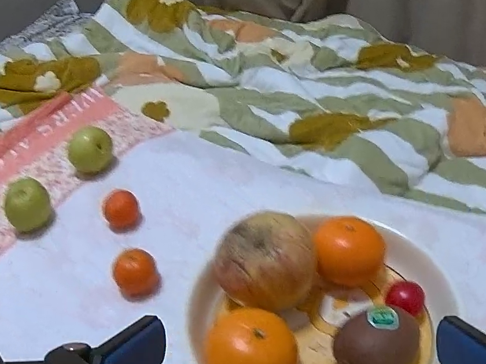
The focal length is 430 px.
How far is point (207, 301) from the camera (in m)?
0.317
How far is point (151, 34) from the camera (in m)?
1.135
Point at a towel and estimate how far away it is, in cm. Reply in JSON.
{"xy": [24, 297], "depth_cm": 33.0}
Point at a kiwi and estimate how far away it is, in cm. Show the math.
Location: (374, 346)
Edges: (332, 346), (419, 346)
Apparent span = 419 - 332 = 87 px
Actual span ≈ 5.7 cm
Depth = focal length * actual span / apparent span = 430 * 5.7 / 87 = 28.2 cm
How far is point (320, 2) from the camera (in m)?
1.372
